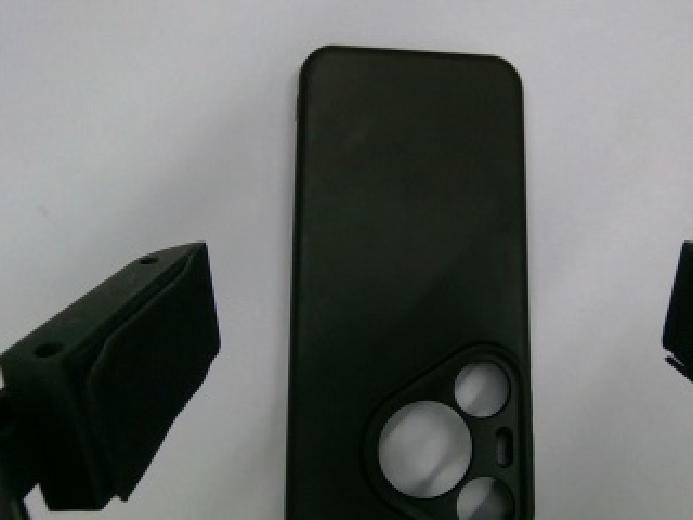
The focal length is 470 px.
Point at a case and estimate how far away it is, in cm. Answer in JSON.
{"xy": [408, 269], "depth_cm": 15.4}
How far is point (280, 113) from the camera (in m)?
0.164
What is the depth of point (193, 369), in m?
0.075
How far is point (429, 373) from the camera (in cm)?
14.7
